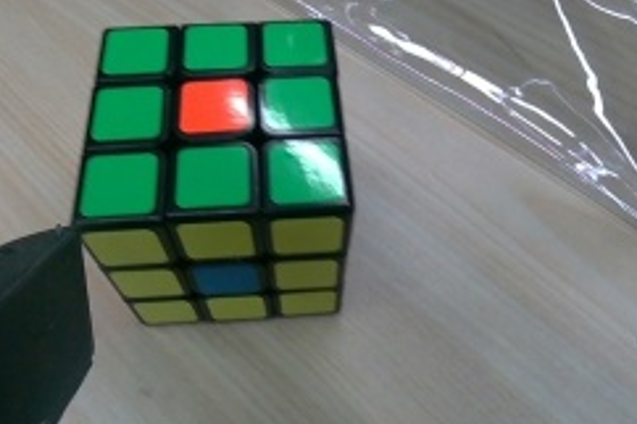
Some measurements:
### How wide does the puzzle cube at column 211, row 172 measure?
around 5 centimetres

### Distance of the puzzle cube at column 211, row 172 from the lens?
around 12 centimetres

